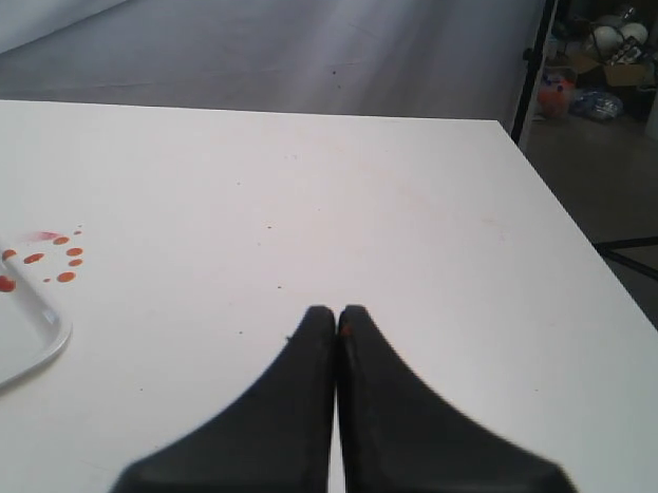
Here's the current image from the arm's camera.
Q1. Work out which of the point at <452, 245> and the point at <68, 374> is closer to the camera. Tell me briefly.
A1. Closer: the point at <68, 374>

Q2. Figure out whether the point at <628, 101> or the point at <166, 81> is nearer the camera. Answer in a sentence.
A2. The point at <166, 81> is closest.

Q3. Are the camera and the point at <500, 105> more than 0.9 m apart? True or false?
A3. True.

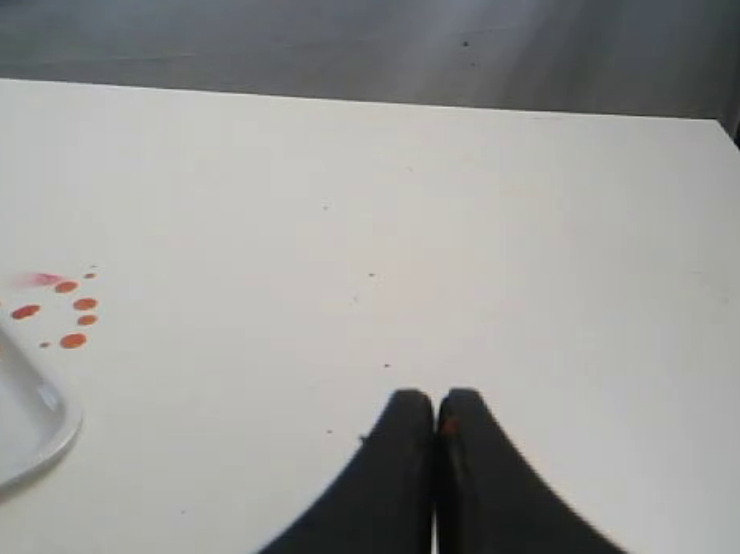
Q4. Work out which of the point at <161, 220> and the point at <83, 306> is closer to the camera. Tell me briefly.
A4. Closer: the point at <83, 306>

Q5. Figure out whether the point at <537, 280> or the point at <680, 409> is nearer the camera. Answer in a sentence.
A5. The point at <680, 409> is closest.

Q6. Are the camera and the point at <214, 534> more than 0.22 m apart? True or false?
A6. True.

